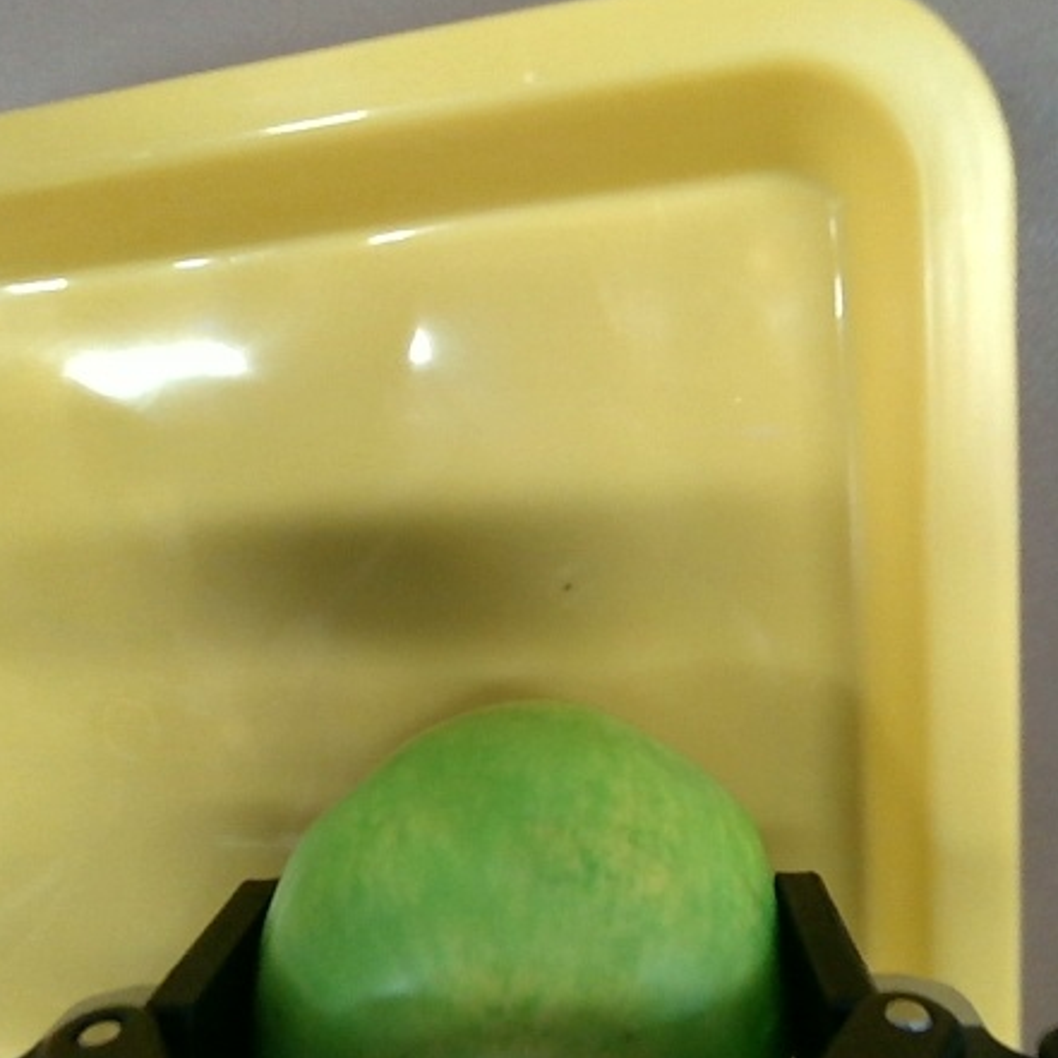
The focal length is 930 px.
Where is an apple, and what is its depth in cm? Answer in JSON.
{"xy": [521, 944], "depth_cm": 10.5}
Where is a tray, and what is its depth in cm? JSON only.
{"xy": [291, 411], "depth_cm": 19.6}
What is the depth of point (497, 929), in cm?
10.5
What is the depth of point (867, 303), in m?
0.158
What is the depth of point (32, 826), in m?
0.234
